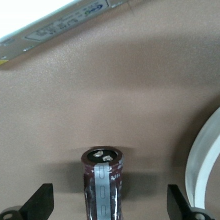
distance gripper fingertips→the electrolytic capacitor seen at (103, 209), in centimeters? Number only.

2.9

